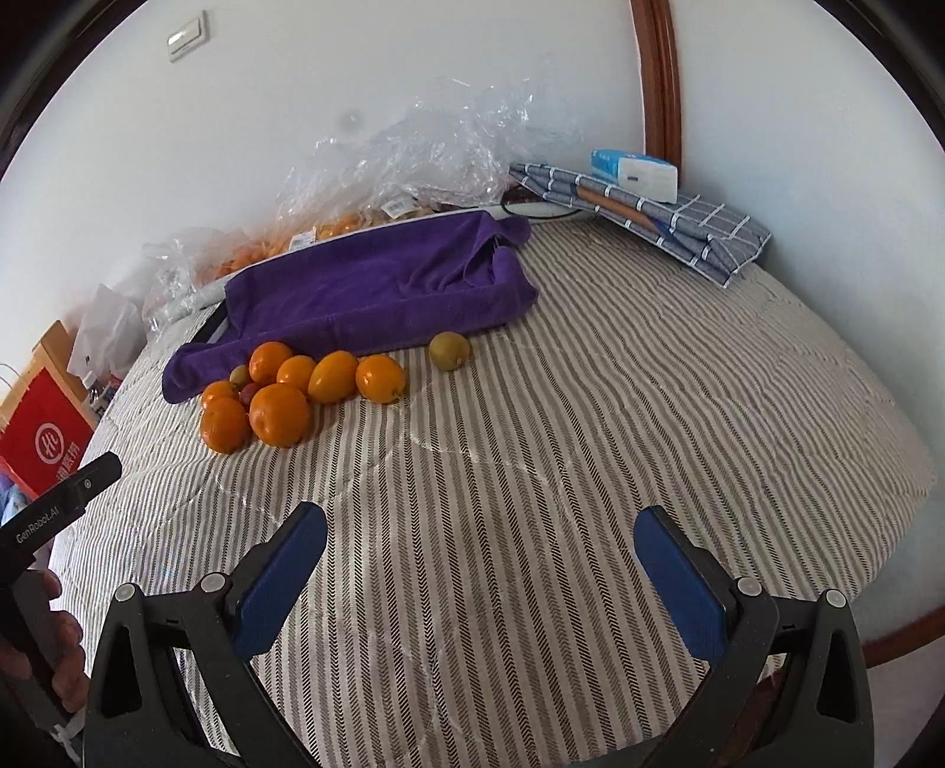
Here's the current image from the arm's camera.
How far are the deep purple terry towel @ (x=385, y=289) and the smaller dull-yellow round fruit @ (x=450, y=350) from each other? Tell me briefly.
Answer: 147 mm or so.
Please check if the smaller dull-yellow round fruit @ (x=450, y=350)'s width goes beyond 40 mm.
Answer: Nope
